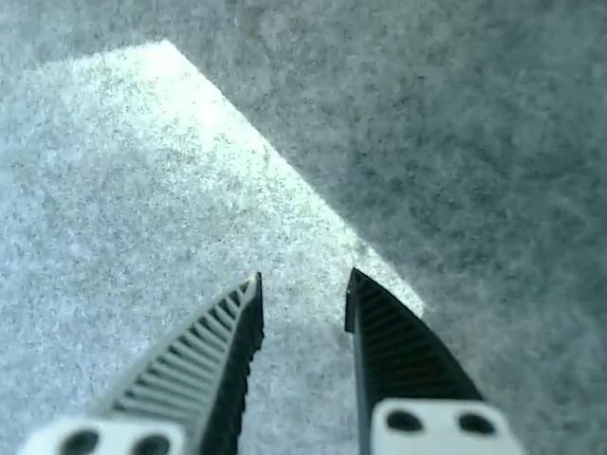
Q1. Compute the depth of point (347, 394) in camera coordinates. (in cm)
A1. Maybe 17.1 cm.

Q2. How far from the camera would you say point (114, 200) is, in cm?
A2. Point (114, 200) sits about 18.9 cm away.

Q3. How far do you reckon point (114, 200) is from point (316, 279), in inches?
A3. Roughly 3.8 in in a straight line.

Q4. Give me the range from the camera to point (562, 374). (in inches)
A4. 6.1 in from the camera.

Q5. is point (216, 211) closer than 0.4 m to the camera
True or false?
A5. True.

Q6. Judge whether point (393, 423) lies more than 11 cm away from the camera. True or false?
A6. False.

